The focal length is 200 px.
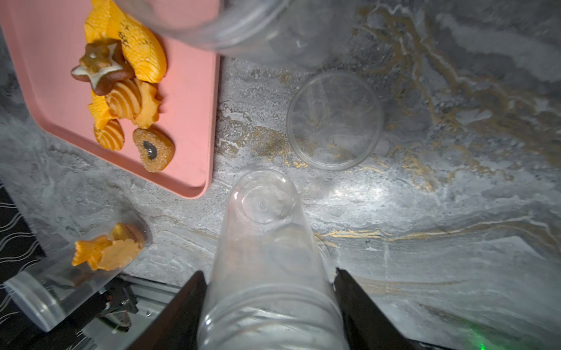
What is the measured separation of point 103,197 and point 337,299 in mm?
367

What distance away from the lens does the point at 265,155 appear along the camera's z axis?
0.18m

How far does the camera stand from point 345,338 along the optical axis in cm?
7.3

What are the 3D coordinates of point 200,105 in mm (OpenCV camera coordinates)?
(-67, -58, 184)

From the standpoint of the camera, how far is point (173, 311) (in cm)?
6.8

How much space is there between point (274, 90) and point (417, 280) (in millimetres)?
190

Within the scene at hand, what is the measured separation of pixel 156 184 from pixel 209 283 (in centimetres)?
18.4

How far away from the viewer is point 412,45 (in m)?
0.12

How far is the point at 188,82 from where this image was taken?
0.18 metres

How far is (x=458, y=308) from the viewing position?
0.16m

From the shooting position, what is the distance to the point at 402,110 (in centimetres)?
13.0

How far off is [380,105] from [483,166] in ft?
0.24

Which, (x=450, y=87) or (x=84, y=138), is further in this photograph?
(x=84, y=138)

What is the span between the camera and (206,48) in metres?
0.16

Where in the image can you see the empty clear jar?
(263,212)

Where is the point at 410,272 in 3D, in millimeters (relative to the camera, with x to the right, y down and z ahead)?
(117, 79, 164)

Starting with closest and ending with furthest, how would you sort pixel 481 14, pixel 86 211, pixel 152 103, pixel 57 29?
pixel 481 14
pixel 152 103
pixel 57 29
pixel 86 211

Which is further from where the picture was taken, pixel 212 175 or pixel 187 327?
pixel 212 175
